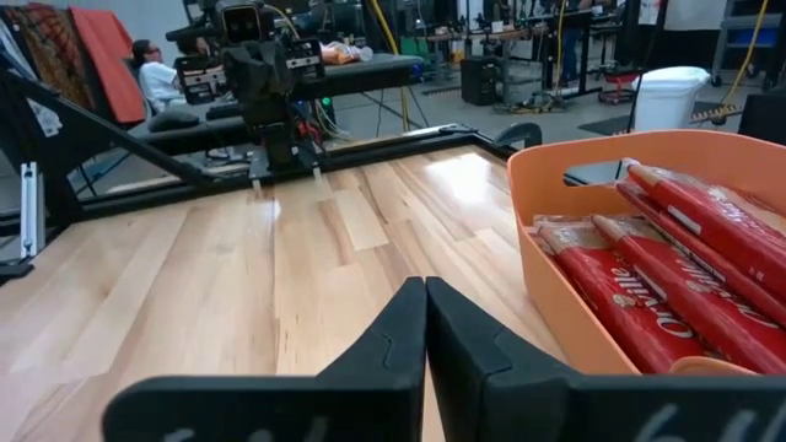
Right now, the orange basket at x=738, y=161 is 0.333m from the gripper tips.
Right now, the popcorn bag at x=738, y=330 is 0.172m from the gripper tips.
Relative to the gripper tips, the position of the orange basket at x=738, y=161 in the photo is higher.
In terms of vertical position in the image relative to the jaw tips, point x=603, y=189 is further up.
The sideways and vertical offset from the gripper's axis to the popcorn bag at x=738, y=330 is 0.151m right and 0.056m down.
